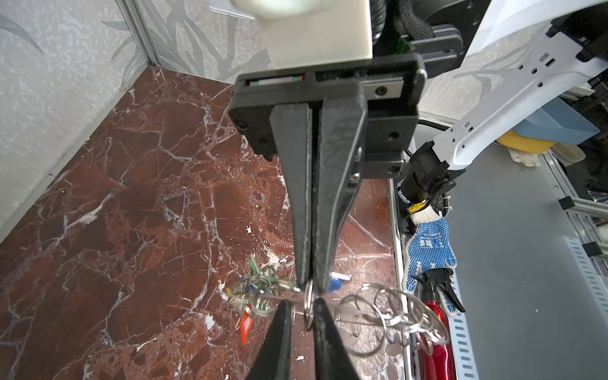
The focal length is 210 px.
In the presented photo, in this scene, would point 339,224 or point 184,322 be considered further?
point 184,322

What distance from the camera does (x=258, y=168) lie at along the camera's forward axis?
50.8 cm

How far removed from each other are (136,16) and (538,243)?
1.163m

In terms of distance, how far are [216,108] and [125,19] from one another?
31.4 cm

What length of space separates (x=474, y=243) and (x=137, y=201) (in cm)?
73.9

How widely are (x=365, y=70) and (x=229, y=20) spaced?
0.622m

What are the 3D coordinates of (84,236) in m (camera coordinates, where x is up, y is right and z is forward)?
(-0.079, -0.392, 0.382)

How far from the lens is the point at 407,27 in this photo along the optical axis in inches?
6.06

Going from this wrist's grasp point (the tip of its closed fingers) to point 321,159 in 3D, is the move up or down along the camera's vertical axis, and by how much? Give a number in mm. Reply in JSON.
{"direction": "up", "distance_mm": 63}

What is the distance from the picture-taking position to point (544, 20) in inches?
7.34

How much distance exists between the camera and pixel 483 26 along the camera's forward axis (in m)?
0.168

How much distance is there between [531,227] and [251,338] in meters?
0.712

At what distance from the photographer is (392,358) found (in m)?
0.366

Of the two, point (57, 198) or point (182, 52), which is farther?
point (182, 52)

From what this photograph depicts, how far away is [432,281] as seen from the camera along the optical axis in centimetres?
41.1

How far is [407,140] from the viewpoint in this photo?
0.128m

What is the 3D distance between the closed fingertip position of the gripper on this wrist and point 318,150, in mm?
68

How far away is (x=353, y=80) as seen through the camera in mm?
108

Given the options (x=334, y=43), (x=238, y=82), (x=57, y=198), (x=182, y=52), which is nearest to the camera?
(x=334, y=43)

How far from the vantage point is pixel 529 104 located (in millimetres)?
285

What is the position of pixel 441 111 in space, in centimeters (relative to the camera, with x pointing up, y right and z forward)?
(23.7, 45.4, 69.6)

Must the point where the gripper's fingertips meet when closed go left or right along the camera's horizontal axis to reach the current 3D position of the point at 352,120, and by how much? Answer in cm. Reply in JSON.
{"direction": "right", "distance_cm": 2.3}

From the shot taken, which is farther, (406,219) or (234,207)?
(406,219)

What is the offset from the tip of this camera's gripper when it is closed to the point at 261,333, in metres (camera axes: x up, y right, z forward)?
(-0.174, -0.068, 0.261)

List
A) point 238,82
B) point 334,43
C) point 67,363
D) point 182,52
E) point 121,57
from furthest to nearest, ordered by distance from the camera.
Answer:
point 182,52 > point 121,57 > point 67,363 > point 238,82 > point 334,43

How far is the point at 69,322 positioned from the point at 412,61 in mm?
526

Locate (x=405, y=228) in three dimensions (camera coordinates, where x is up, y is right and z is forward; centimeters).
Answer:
(-8.3, 23.2, 48.2)
